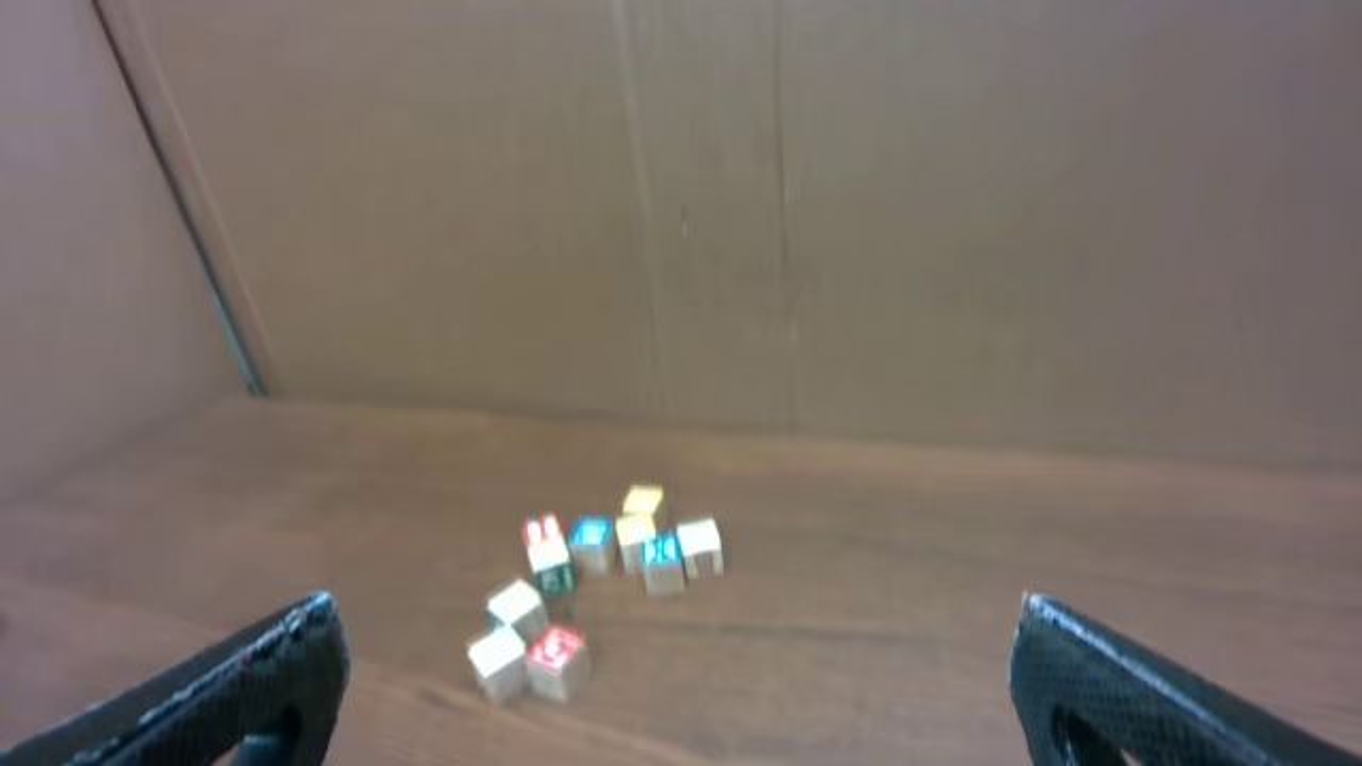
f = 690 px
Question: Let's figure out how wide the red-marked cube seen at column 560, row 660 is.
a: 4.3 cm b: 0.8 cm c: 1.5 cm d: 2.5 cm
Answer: a

